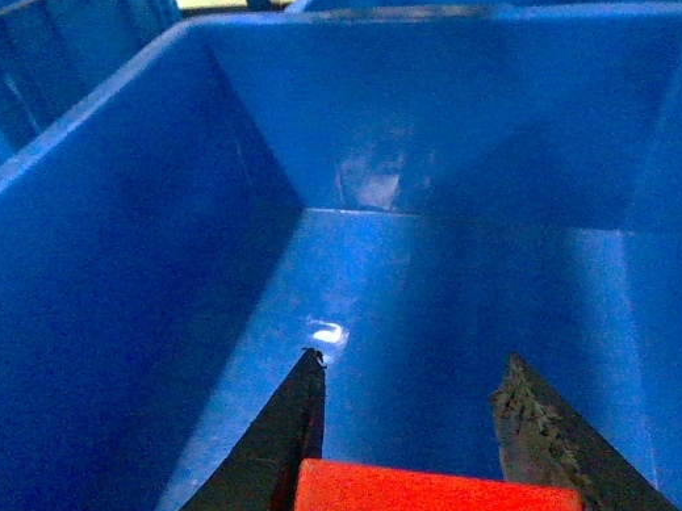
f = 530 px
**How far is the surface at 58,61 from me, looking through this camera?
1) 33.4 cm
2) 60.4 cm
3) 18.5 cm
4) 10.2 cm**
2

**Let me know the depth of the surface at 461,336.
1) 17.5 cm
2) 147.4 cm
3) 35.6 cm
4) 72.5 cm**
3

**Depth check: which is nearer the camera, the surface at 589,478 or the surface at 139,114?
1) the surface at 139,114
2) the surface at 589,478**
2

